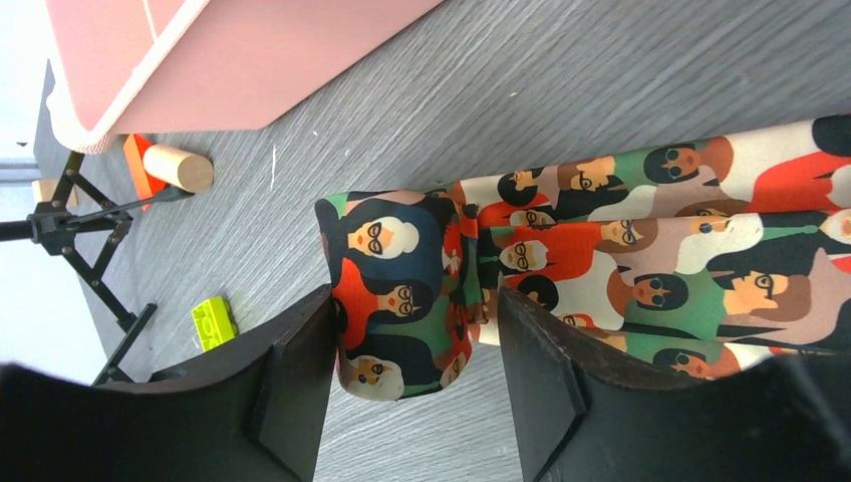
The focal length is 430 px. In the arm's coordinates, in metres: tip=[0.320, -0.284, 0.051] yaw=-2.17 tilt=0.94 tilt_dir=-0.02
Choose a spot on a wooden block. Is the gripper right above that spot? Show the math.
Wooden block: at (149, 185)
Where the gripper would land: (416, 295)
Error right in the picture ≈ -0.259 m
Error up in the picture ≈ 0.039 m
Picture right, in the arm's axes = (cos(yaw), sin(yaw)) = (cos(-2.17), sin(-2.17)) = (-0.564, -0.826)
Picture up, in the arm's axes = (-sin(yaw), cos(yaw)) = (0.826, -0.564)
Move = error right × picture right + error up × picture up = -0.259 × (-0.564, -0.826) + 0.039 × (0.826, -0.564) = (0.178, 0.192) m
Goal = tip + move = (0.320, -0.284) + (0.178, 0.192) = (0.498, -0.092) m
Length of the move = √(0.178² + 0.192²) = 0.262 m
Lined up (within 0.02 m)? 0.262 ≥ 0.02, so no
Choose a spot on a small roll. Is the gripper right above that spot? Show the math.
Small roll: at (176, 166)
Where the gripper would land: (416, 295)
Error right in the picture ≈ -0.196 m
Error up in the picture ≈ 0.051 m
Picture right, in the arm's axes = (cos(yaw), sin(yaw)) = (cos(-2.17), sin(-2.17)) = (-0.564, -0.826)
Picture up, in the arm's axes = (-sin(yaw), cos(yaw)) = (0.826, -0.564)
Move = error right × picture right + error up × picture up = -0.196 × (-0.564, -0.826) + 0.051 × (0.826, -0.564) = (0.153, 0.133) m
Goal = tip + move = (0.320, -0.284) + (0.153, 0.133) = (0.473, -0.151) m
Length of the move = √(0.153² + 0.133²) = 0.203 m
Lined up (within 0.02 m)? 0.203 ≥ 0.02, so no
